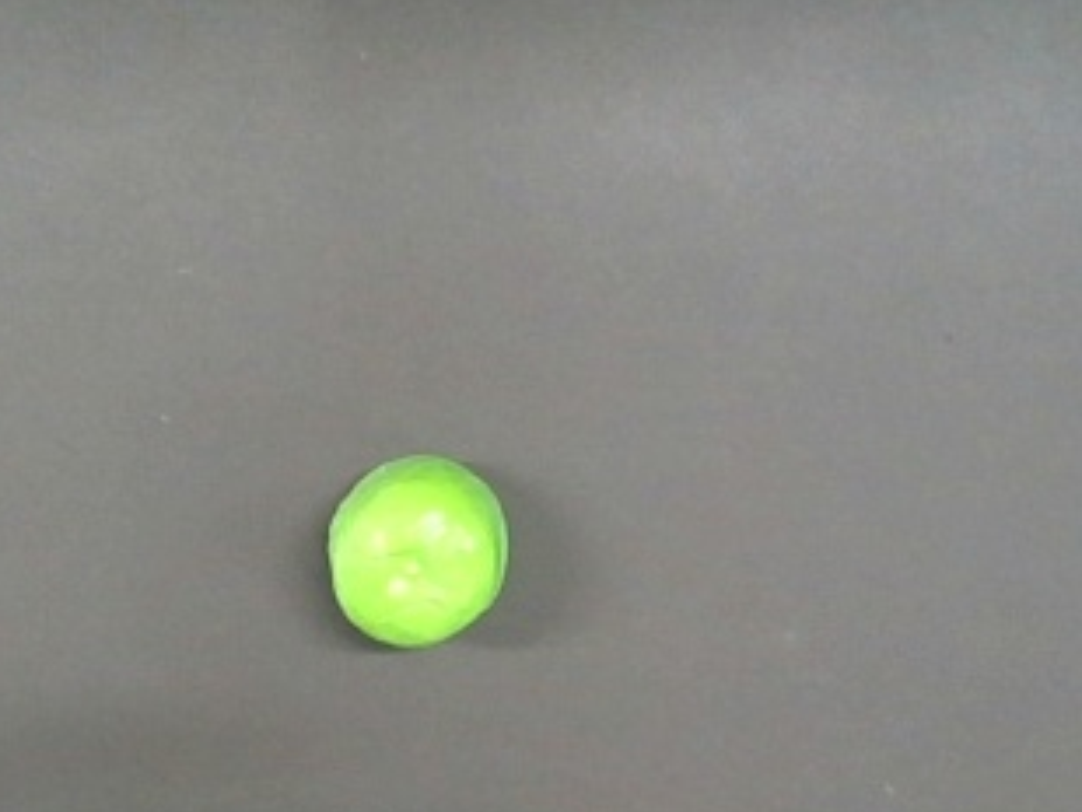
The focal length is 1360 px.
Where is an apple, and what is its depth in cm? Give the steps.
Position in the image: (421, 551)
Edge pixels: (418, 456), (418, 649)
Apparent span = 649 - 456 = 193 px
Real span ≈ 7.8 cm
Distance from the camera = focal length · real span / apparent span = 1360 · 7.8 / 193 = 55.0 cm
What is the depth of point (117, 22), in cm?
55.6
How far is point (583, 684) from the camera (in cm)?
61.4
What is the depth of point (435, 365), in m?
0.585
